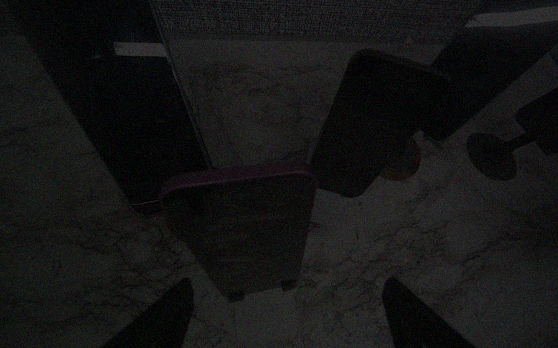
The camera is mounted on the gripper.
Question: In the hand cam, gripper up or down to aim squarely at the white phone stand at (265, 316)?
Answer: Down

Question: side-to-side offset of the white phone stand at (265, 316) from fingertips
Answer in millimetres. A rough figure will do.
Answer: 22 mm left

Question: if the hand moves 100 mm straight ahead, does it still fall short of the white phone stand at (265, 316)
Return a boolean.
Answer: False

